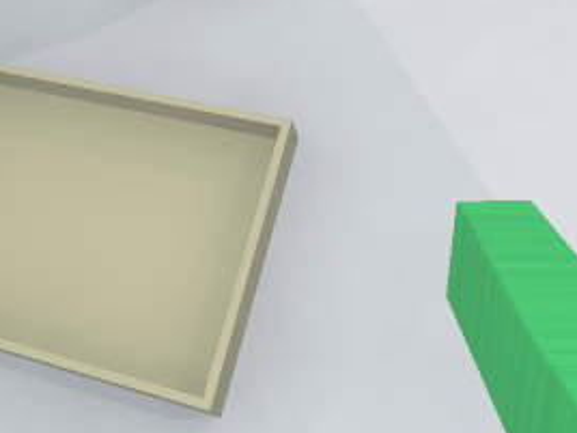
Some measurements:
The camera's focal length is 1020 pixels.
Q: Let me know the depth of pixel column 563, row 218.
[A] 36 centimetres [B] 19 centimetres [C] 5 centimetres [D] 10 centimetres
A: A
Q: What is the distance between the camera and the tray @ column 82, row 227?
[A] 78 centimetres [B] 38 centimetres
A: B
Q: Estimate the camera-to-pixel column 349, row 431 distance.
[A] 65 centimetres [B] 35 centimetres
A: B
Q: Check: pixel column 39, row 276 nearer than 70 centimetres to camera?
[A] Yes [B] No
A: A
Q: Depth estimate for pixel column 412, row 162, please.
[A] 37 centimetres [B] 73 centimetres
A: A
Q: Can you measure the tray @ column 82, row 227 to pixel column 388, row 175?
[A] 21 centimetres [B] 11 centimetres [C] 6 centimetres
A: B
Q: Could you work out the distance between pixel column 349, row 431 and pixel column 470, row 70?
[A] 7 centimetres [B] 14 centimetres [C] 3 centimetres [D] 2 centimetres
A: B
